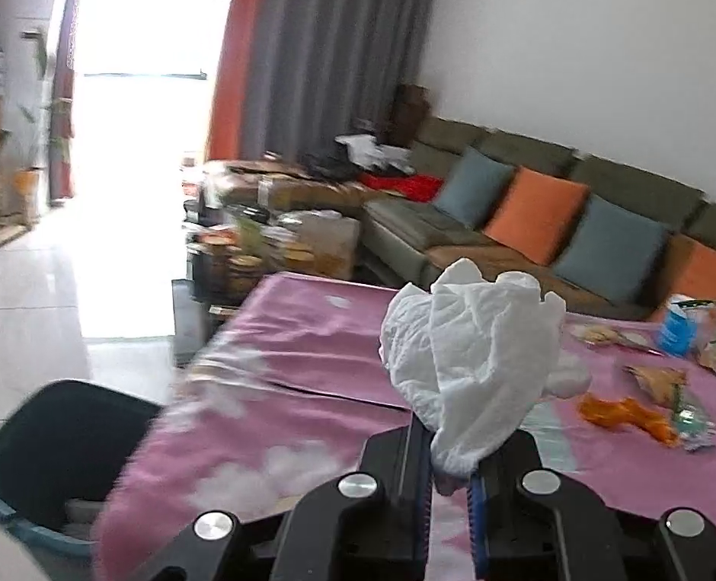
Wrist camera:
How far from the camera would you say pixel (472, 423) is? -> 0.3 feet.
Compare pixel (616, 309) with pixel (205, 89): which one is closer to the camera? -> Pixel (616, 309).
Can you tell how far pixel (363, 141) is from the camera? -> 10.8 feet.
From the camera's viewpoint, is pixel (474, 189) closer in than pixel (440, 368)? -> No.
is pixel (116, 248) closer than 4.2 feet to the camera -> No.
Compute the norm of the vector from pixel (116, 248) to pixel (440, 368). -> 9.8 feet.
